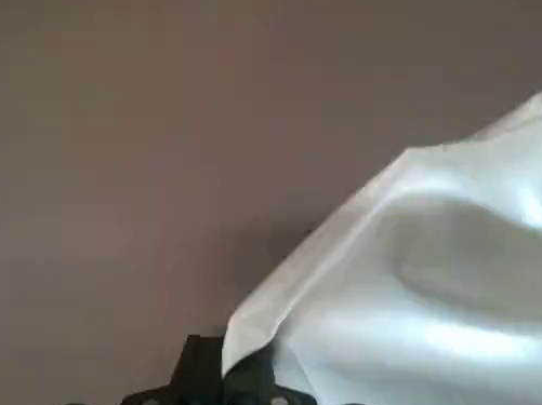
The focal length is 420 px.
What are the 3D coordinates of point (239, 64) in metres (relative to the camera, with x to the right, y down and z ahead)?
(-0.014, -0.062, 0.192)

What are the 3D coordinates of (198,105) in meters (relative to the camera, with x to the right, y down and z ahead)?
(-0.034, -0.046, 0.198)

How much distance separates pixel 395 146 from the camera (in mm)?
166

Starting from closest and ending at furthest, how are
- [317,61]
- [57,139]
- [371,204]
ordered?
[371,204], [317,61], [57,139]

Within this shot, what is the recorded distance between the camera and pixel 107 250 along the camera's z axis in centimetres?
21.0

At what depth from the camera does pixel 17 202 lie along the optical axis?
234 mm

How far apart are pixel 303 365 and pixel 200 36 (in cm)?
15.5

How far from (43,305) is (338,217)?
0.172 meters

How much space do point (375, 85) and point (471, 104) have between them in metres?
0.036

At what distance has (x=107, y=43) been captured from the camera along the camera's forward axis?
0.218m

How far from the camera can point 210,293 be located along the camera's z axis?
7.44 inches

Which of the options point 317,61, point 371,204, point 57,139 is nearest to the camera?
point 371,204

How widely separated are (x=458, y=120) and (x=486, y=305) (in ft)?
0.225

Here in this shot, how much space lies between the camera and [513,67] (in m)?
0.155

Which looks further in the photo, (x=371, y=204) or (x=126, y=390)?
(x=126, y=390)

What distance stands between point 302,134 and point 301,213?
33mm

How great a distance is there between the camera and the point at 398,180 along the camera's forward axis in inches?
5.93

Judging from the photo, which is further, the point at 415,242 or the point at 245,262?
the point at 245,262

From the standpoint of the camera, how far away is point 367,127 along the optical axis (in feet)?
0.559

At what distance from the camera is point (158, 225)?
201 mm

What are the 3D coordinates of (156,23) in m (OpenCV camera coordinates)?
(-0.057, -0.089, 0.209)

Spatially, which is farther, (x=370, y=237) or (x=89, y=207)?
(x=89, y=207)

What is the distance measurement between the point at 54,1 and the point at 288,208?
0.180 metres
